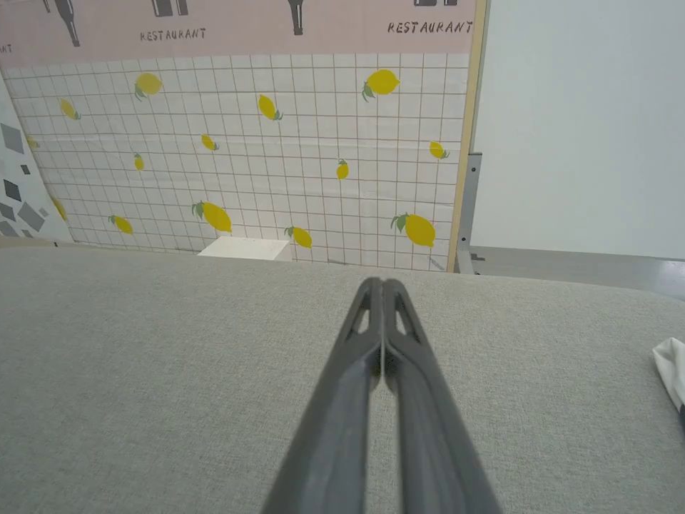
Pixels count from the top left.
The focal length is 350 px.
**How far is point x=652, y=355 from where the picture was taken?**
roughly 29.7 cm

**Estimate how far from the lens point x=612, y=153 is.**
roughly 88.5 cm

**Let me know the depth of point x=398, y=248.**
roughly 97.1 cm

